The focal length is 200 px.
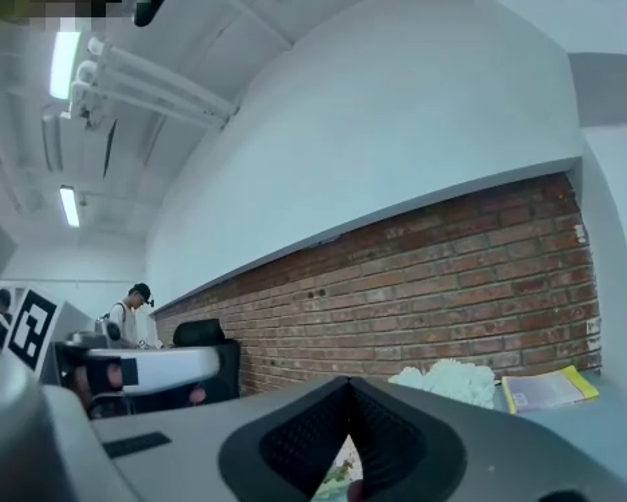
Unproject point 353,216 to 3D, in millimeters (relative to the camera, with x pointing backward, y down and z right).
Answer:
(-717, -127, 139)

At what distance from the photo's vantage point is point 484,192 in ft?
1.773

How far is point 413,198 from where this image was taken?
0.585 m

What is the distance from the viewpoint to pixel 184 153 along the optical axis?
238.7 cm

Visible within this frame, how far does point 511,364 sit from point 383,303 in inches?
20.17

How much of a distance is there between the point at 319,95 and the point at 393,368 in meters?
1.331

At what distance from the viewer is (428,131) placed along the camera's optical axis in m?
0.572

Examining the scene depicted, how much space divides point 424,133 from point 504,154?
26.8 centimetres

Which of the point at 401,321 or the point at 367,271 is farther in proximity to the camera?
the point at 367,271

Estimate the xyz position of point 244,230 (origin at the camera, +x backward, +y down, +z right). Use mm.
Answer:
(-1181, -119, -398)

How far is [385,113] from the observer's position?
68.8cm

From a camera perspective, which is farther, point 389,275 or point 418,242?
point 389,275

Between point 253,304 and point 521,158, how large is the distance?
4.797 feet

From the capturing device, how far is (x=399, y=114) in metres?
0.647

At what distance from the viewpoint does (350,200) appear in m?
0.734

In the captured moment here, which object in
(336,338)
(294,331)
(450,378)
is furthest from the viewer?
(294,331)

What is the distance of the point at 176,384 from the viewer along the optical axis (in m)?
0.119

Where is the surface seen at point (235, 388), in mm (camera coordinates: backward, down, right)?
(-1093, 842, -529)

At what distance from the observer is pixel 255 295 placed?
4.202 feet

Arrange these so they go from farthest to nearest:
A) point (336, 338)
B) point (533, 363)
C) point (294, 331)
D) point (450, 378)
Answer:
point (294, 331)
point (336, 338)
point (533, 363)
point (450, 378)

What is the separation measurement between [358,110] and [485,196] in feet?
2.006

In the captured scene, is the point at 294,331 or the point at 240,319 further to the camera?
the point at 240,319

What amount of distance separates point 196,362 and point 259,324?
1182 mm
